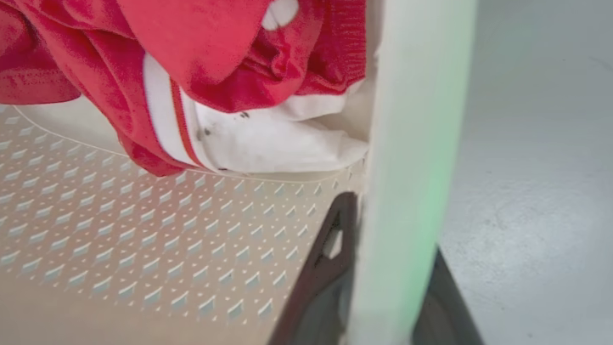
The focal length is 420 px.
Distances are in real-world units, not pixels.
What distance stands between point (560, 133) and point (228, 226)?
18.0 cm

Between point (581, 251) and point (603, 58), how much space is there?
0.113 meters

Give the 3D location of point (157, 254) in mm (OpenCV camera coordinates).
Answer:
(-67, 37, 202)

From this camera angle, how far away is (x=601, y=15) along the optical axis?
184 mm

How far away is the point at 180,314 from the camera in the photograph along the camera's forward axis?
17.8cm

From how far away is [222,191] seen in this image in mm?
224

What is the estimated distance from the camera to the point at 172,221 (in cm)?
21.5

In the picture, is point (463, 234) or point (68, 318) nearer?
point (68, 318)

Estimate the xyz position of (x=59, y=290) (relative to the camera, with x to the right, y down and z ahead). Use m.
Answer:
(-0.103, 0.049, 0.189)

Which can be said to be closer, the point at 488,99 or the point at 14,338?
the point at 14,338

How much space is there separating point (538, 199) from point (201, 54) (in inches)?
7.69

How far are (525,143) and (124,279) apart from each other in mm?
211

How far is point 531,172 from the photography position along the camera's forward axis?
0.738ft

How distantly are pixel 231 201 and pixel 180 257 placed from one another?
3.6 centimetres

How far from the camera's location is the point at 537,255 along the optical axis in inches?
9.50

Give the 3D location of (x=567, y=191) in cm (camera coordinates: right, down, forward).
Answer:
(14.8, 1.1, 22.2)

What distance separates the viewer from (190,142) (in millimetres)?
203

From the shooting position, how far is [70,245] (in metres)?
0.208

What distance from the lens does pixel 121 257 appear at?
0.202 m

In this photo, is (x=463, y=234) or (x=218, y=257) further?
(x=463, y=234)

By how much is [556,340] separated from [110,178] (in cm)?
29.1
